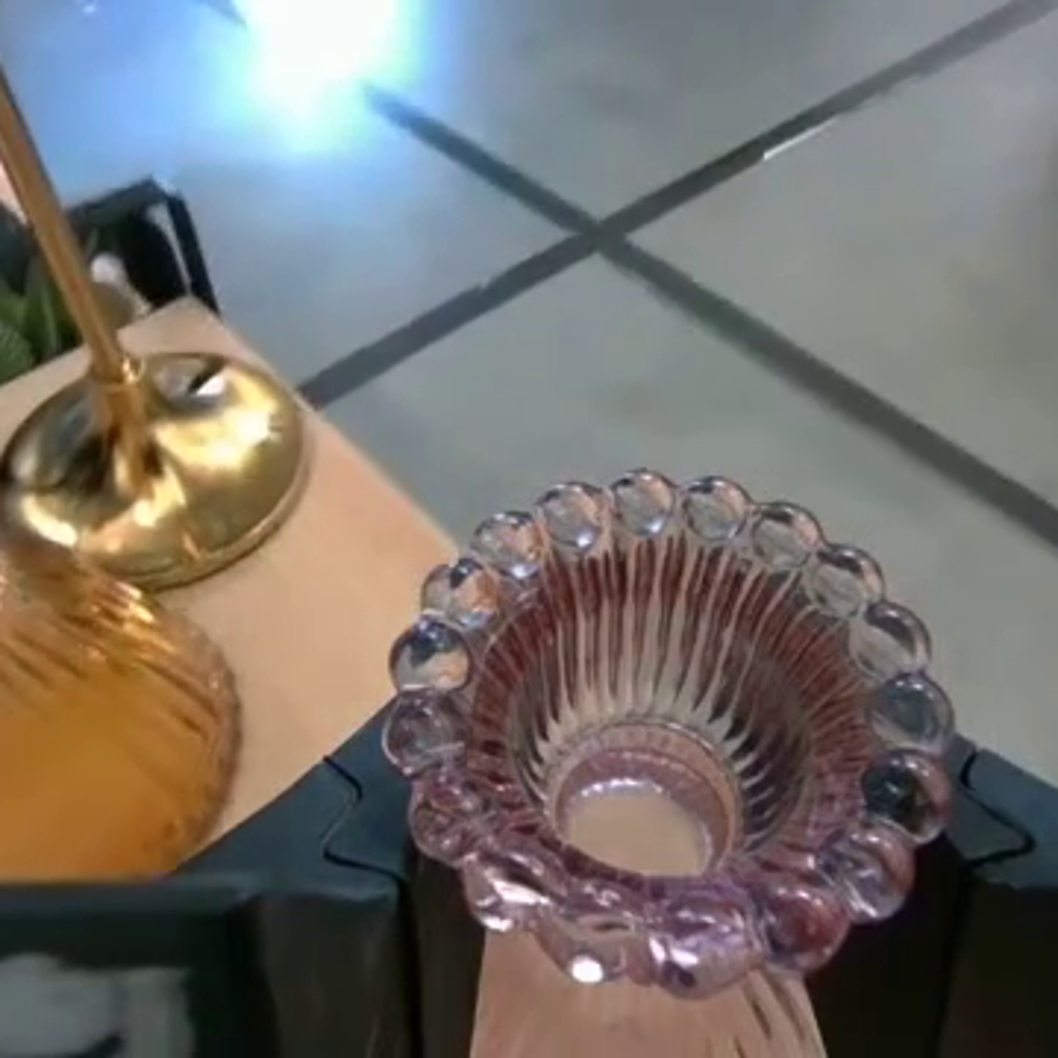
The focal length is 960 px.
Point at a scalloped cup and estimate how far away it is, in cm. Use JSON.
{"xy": [665, 730], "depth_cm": 8.6}
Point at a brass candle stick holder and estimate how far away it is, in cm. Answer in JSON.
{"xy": [151, 468], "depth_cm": 19.5}
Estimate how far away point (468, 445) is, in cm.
157.0
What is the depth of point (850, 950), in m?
0.076
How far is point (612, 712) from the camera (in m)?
0.086
